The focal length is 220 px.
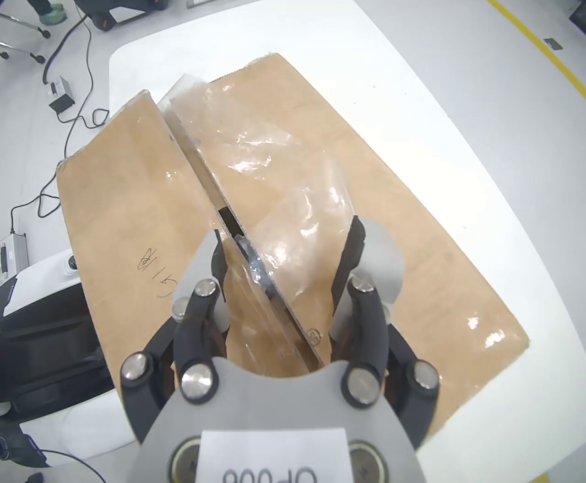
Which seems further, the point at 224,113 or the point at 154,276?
the point at 224,113

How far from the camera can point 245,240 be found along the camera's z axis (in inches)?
5.68

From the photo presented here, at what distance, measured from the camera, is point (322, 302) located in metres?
0.131

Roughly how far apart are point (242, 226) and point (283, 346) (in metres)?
0.079

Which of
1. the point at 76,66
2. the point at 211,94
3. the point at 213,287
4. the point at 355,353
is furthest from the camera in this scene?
the point at 76,66

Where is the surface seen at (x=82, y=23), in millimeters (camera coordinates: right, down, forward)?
(-1626, -1652, 1510)

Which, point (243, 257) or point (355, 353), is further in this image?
point (243, 257)

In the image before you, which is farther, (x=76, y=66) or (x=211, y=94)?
(x=76, y=66)

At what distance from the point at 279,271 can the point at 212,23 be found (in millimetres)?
620

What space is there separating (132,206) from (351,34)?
21.22 inches

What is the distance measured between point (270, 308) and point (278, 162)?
104 mm

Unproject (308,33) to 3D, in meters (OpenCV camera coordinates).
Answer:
(0.047, -0.414, 0.438)

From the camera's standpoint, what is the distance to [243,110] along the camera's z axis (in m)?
0.185

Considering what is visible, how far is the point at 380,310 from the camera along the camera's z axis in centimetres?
7.6

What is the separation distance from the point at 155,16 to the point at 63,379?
220.0 cm

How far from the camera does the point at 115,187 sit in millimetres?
164

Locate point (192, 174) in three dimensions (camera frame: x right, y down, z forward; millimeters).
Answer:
(-68, -41, 158)

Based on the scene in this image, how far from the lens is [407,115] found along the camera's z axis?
36.1cm

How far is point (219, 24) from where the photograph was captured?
1.526 ft

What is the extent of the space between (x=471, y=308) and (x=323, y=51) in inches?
19.77

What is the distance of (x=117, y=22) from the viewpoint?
1434 mm

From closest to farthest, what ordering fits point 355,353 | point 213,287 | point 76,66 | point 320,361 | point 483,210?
point 355,353
point 213,287
point 320,361
point 483,210
point 76,66

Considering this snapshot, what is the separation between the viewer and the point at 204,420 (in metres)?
0.049
